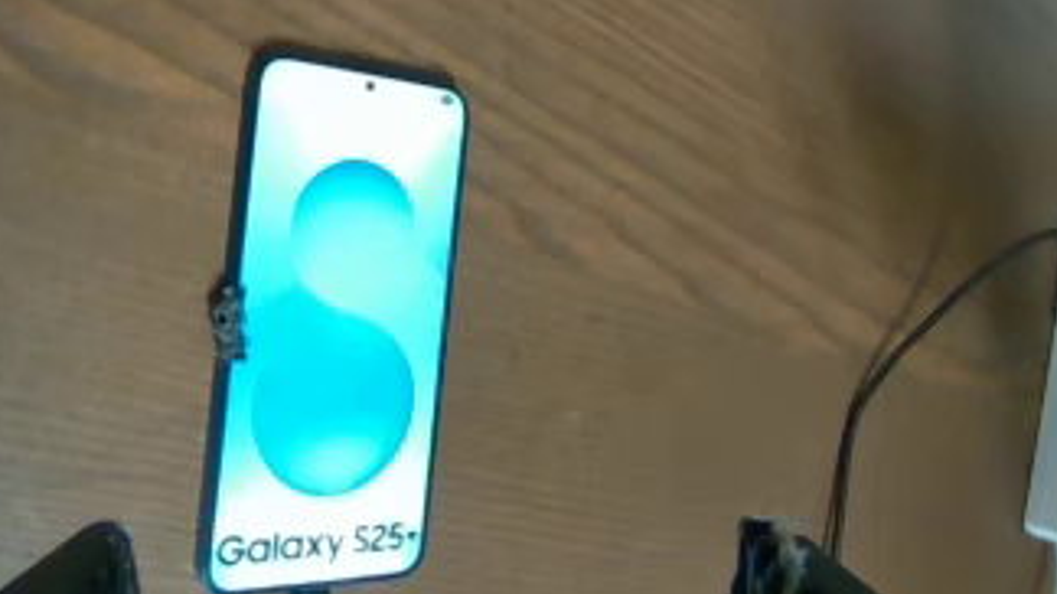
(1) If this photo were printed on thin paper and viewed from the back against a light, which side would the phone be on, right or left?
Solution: right
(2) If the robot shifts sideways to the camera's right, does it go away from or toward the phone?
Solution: away from
